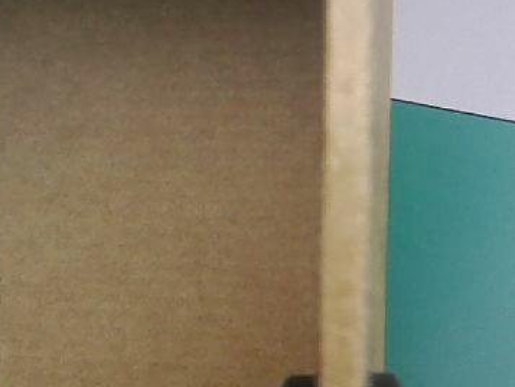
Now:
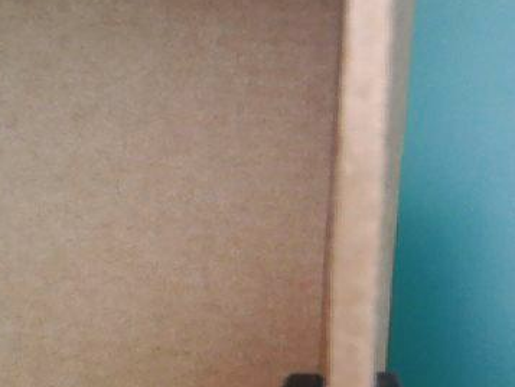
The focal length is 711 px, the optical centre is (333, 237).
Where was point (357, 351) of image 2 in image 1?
moved
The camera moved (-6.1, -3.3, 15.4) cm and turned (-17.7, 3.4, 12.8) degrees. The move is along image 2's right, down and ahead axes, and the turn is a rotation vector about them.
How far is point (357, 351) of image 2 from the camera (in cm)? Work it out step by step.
Same point in image 1: it moved, so can't triangulate
Depth by eye ~ 8.7 cm
